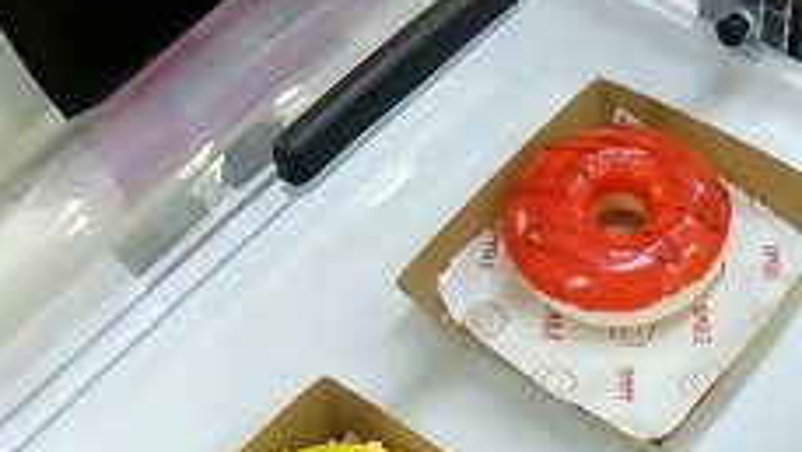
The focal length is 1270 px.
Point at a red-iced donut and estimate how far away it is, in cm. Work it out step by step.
Pixel: (618, 211)
Edges: (514, 191), (720, 260)
Apparent size = √((720 − 514)² + (260 − 191)²) = 217 px
Physical size ≈ 8.7 cm
Depth = focal length × physical size ÷ apparent size = 1270 × 8.7 ÷ 217 = 50.9 cm
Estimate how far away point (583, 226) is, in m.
0.50
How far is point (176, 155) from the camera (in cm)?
34.8
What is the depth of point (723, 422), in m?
0.49
